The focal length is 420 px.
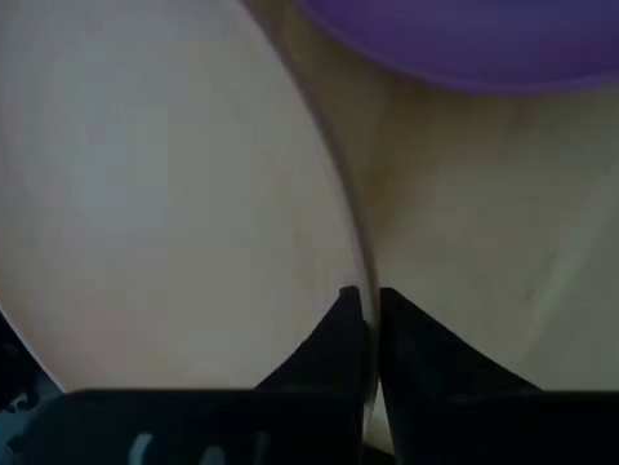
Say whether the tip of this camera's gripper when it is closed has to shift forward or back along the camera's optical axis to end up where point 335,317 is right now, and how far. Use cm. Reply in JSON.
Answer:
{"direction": "back", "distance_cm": 2.4}

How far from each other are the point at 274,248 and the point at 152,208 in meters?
0.053

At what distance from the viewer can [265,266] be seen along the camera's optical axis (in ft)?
0.452

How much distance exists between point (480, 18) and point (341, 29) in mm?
47

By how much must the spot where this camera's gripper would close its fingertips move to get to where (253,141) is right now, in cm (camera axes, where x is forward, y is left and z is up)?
(0.9, 3.3, 4.5)

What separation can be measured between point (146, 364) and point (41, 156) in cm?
9.1

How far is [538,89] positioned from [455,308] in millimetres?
103

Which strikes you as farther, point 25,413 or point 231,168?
point 25,413

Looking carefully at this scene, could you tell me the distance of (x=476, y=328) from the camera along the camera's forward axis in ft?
0.640

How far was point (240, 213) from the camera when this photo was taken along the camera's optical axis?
0.442 ft

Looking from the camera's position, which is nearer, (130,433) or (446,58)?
(130,433)

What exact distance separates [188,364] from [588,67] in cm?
17.8

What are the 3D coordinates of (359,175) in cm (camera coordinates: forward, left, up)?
(18.1, -2.2, 2.5)

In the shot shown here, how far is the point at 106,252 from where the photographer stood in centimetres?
17.4

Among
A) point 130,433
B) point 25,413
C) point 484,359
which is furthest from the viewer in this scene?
point 25,413

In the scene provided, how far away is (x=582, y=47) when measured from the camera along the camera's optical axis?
0.127 metres

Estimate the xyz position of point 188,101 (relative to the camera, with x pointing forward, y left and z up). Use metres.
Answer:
(0.123, 0.035, 0.038)

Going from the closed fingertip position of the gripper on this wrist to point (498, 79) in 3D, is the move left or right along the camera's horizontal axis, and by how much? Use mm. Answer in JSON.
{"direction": "right", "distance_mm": 46}

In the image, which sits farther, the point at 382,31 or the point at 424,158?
the point at 424,158

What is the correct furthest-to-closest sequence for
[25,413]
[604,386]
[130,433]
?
[25,413] > [604,386] > [130,433]

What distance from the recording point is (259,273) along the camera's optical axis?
14.0 centimetres

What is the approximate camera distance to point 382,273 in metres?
0.198

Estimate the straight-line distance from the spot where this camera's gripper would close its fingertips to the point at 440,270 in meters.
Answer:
0.091

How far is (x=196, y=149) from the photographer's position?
0.132 m

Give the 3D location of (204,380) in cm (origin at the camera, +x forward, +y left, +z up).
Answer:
(16.6, 4.1, -5.8)

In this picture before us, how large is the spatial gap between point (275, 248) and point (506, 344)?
0.131 m

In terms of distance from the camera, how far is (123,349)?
0.178 meters
